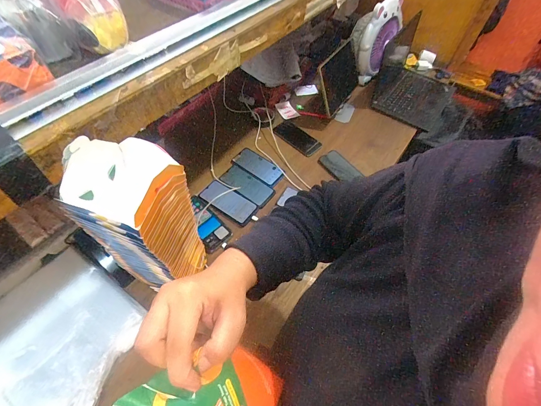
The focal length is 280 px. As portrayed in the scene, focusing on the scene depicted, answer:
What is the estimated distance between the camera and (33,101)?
37.1cm

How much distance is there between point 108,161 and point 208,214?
0.39 meters

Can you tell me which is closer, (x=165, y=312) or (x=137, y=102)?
(x=165, y=312)

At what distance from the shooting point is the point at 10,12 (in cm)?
37.8

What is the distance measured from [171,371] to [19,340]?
575 mm

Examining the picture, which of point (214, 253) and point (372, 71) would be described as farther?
point (372, 71)

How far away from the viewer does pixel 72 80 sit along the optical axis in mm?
395

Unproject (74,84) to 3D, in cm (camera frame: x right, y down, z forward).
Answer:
(-27.6, -16.7, 39.5)

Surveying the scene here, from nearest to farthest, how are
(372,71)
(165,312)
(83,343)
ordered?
(165,312) → (83,343) → (372,71)

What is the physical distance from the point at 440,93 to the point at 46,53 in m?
1.16

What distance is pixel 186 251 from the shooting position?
1.605ft

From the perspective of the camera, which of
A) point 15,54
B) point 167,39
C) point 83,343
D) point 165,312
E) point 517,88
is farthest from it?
point 517,88

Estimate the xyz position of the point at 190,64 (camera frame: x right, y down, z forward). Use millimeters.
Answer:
(-133, -231, 468)

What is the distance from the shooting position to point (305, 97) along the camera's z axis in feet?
3.54

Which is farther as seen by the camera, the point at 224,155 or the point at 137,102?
the point at 224,155

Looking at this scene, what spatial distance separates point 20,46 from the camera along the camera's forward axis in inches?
14.02

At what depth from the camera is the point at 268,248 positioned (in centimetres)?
37.9

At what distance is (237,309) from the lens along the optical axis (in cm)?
24.7

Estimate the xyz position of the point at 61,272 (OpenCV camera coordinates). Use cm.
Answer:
(-46.8, 15.6, 63.1)

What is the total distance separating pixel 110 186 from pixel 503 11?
1.64 meters

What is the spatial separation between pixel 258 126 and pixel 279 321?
0.60m

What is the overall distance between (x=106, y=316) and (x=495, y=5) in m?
1.62

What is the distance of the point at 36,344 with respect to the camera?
56.3 centimetres
